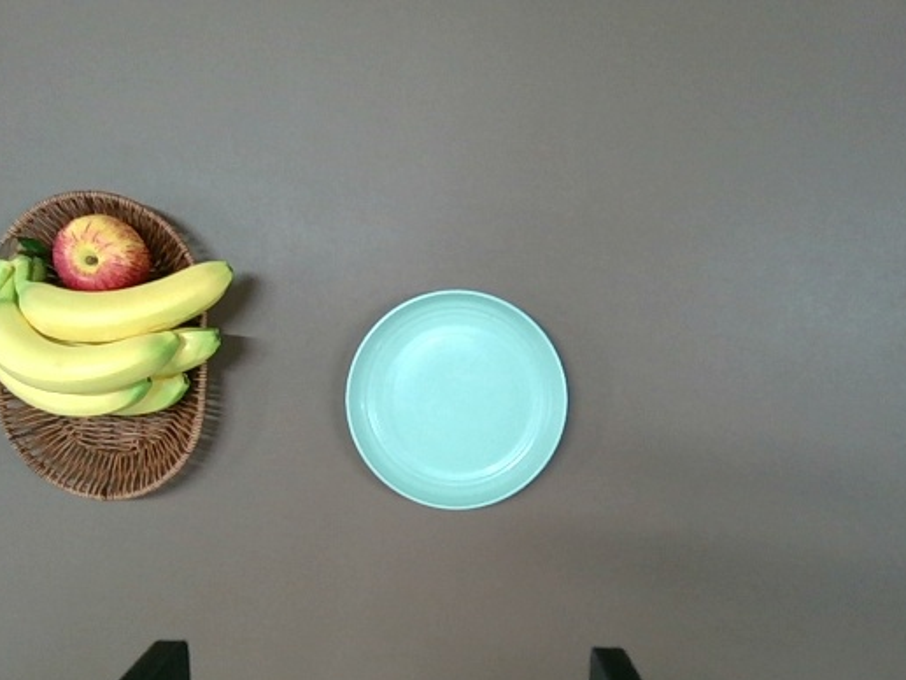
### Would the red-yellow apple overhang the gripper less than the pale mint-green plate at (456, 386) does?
Yes

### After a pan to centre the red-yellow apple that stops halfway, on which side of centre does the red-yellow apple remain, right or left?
Left

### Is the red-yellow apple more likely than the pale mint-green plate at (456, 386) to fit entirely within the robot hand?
Yes

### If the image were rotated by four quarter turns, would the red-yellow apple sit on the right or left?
Left

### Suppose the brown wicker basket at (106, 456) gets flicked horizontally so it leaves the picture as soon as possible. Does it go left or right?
Left

